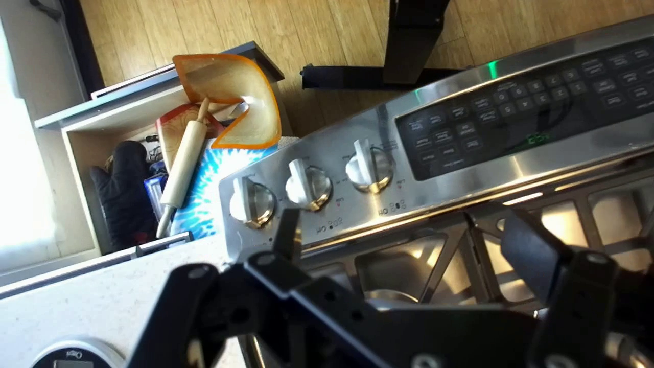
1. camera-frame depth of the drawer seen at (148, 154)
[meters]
1.255 m
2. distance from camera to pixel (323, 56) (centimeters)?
138.5 cm
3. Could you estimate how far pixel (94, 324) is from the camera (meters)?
0.483 m
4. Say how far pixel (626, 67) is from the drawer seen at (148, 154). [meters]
1.257 m
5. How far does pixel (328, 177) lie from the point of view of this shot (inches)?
17.1 in
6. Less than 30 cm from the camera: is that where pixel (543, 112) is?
no
